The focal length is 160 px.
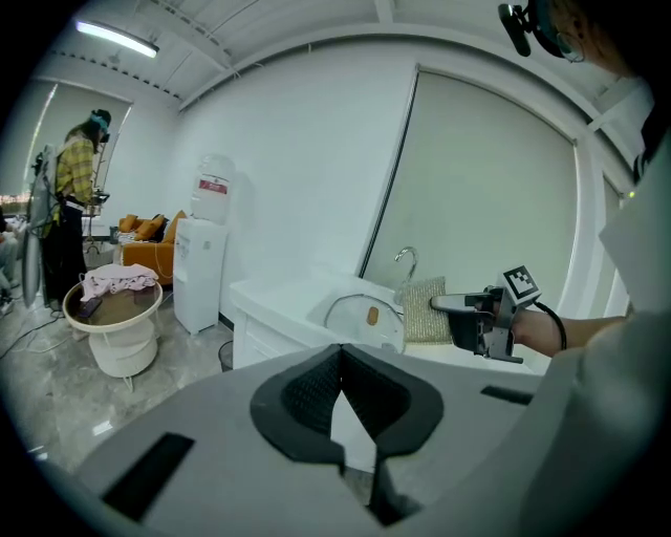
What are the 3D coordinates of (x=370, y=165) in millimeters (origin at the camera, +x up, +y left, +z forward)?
(531, -175, 732)

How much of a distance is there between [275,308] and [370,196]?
26.70 inches

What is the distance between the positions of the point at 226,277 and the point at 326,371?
1.34 meters

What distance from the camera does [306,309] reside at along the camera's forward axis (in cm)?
43.5

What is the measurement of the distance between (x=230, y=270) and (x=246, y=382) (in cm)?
129.4

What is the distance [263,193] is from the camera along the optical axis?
3.105 feet

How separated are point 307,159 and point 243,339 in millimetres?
967

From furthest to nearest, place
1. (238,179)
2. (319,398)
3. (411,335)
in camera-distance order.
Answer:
(238,179) → (411,335) → (319,398)

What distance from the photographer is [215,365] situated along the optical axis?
2.648 ft

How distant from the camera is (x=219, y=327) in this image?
45.37 inches

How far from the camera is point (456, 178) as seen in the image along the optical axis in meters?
0.74

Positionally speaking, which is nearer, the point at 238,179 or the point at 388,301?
the point at 388,301

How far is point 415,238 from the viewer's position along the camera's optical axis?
838 mm

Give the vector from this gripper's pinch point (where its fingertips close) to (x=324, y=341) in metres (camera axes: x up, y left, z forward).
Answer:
(-0.101, 0.034, 0.201)

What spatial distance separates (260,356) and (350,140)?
3.556 feet

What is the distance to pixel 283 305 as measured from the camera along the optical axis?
1.320ft

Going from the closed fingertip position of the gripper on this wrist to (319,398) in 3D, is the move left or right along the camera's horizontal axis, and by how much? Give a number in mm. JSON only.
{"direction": "left", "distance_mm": 18}

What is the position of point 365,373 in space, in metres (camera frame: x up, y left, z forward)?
(-0.059, -0.016, 0.077)

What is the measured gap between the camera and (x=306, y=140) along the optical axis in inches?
32.65

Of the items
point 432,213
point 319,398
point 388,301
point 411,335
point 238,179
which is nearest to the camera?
point 319,398

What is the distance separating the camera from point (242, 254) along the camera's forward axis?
103.2 centimetres

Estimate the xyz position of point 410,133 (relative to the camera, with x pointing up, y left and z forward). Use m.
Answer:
(0.867, -0.476, 0.792)

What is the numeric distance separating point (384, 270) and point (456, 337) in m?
0.68

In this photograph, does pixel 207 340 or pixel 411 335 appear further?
pixel 207 340

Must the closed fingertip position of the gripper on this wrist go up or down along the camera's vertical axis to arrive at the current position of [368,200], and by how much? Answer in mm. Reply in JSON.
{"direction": "up", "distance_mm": 387}

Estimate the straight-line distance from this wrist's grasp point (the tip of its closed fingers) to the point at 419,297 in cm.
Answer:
22.9

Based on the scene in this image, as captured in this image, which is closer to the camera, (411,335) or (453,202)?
(411,335)
